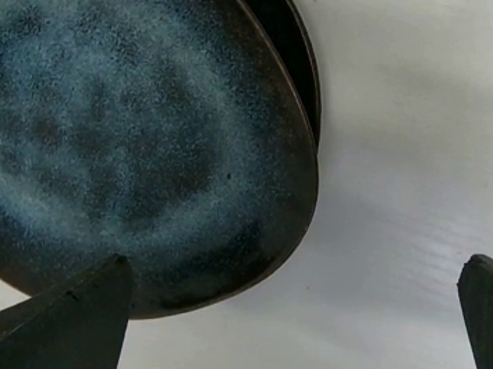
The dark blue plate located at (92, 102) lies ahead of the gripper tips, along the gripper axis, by 3.5 inches.
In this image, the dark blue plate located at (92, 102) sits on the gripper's left.
